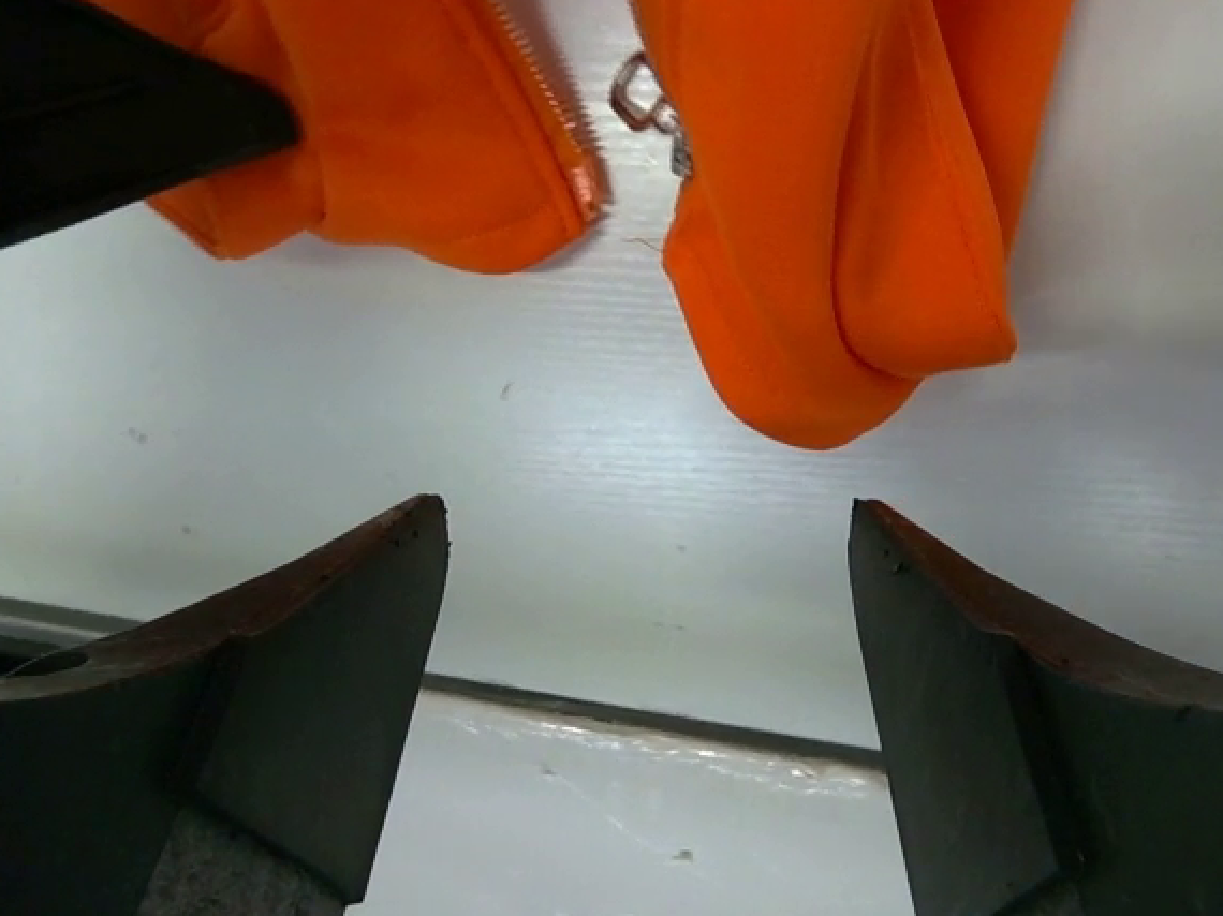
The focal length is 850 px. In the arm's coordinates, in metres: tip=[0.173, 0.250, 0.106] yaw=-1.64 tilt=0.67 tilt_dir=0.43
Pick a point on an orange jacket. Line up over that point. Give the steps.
Orange jacket: pixel (885, 161)
Where the gripper would land: (779, 388)
Gap right in the image ≈ 0.032 m
Gap up in the image ≈ 0.061 m
Image right, in the arm's axes = (cos(yaw), sin(yaw)) = (cos(-1.64), sin(-1.64)) = (-0.069, -0.998)
Image up, in the arm's axes = (-sin(yaw), cos(yaw)) = (0.998, -0.069)
Move = gap right × image right + gap up × image up = 0.032 × (-0.069, -0.998) + 0.061 × (0.998, -0.069) = (0.059, -0.036) m
New position = tip + move = (0.173, 0.250) + (0.059, -0.036) = (0.232, 0.214) m
Length of the move = √(0.059² + (-0.036)²) = 0.069 m
Lined up before the move (within 0.02 m)? 0.069 ≥ 0.02, so no
